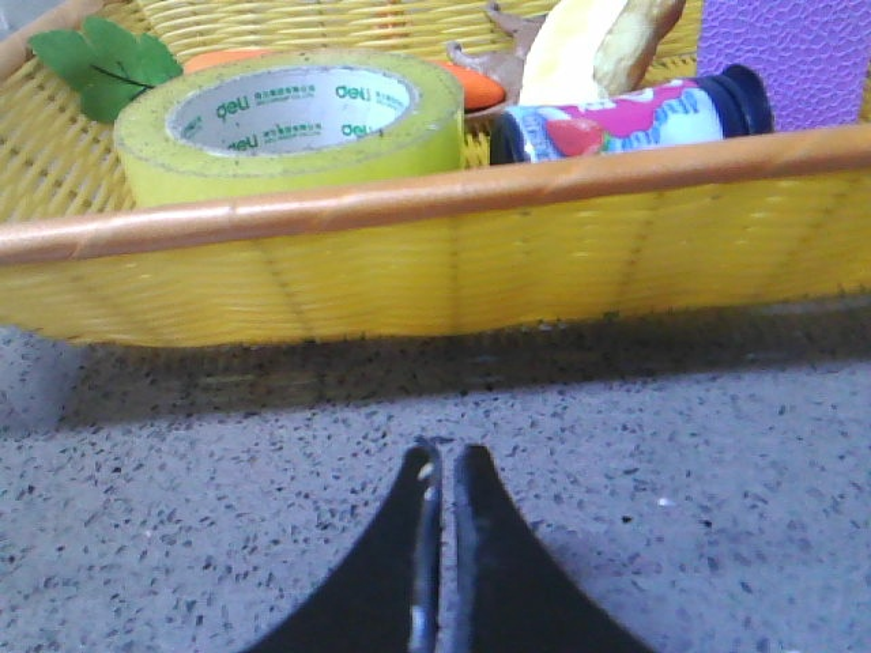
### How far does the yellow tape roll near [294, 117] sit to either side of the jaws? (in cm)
left by 5.5 centimeters

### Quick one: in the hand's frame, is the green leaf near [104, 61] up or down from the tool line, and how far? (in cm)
up by 7.0 centimeters

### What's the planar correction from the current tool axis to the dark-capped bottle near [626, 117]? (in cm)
right by 5.7 centimeters, then up by 5.5 centimeters

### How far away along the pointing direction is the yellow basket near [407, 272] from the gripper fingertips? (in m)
0.061 meters

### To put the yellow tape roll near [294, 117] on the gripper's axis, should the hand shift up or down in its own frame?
up

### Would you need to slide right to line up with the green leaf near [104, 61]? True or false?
false

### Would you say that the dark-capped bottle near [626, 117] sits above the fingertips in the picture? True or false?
true

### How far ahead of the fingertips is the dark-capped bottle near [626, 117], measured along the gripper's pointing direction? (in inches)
4.4 inches

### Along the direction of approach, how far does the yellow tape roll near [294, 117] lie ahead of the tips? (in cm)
17.2 centimeters

